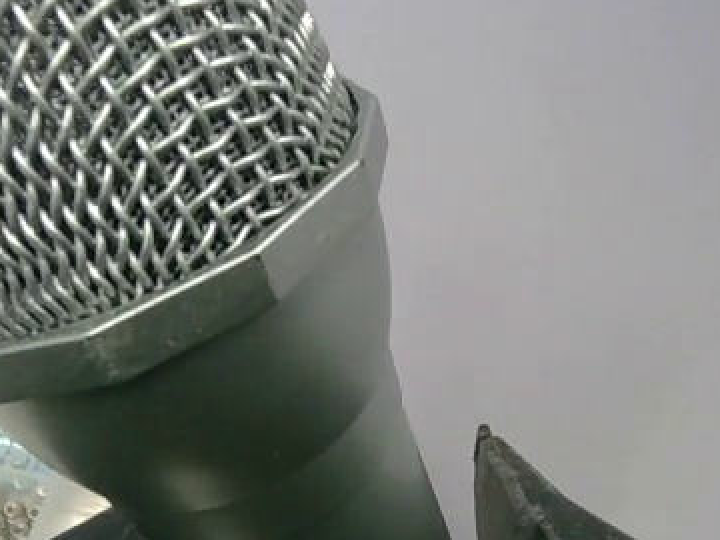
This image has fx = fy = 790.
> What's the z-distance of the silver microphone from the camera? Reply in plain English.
Close to 6.1cm.
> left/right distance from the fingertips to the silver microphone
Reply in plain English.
Should be 2.0cm left.
